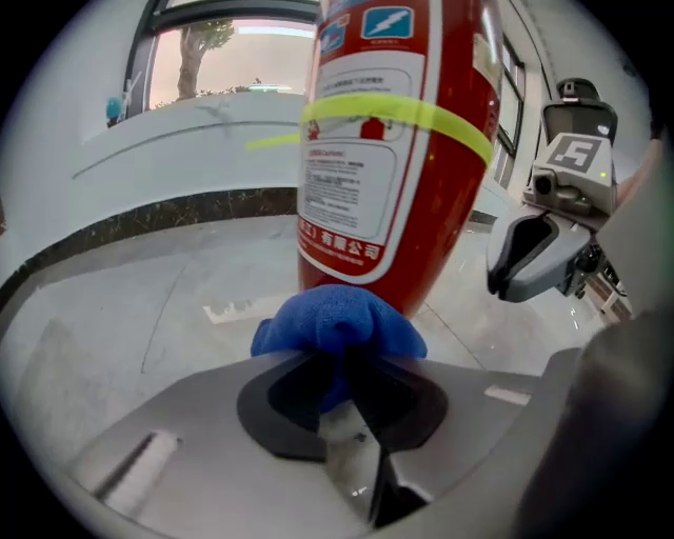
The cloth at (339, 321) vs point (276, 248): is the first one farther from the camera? no
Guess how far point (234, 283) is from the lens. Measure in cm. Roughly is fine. about 23 centimetres
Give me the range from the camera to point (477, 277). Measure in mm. about 331 millimetres
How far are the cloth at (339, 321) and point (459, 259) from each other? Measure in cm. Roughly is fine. about 48 centimetres
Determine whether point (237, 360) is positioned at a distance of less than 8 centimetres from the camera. no
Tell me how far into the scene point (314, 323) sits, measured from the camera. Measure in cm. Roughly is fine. about 9 centimetres
